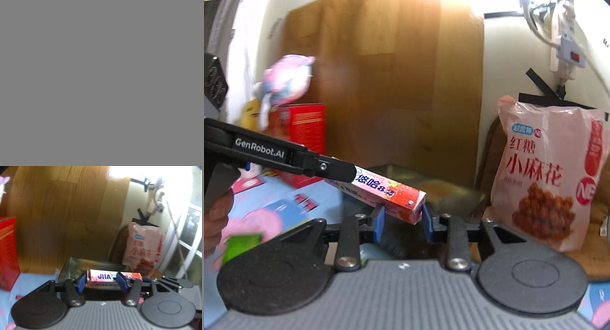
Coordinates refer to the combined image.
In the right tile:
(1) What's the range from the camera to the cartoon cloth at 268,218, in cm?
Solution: 27.7
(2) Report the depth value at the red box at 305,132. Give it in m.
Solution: 0.394
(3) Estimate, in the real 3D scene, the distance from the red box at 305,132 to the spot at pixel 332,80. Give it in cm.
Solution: 15.0
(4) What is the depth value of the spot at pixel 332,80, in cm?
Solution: 43.0
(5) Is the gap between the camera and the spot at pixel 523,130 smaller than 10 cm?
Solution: no
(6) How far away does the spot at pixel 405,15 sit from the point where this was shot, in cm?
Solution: 31.0
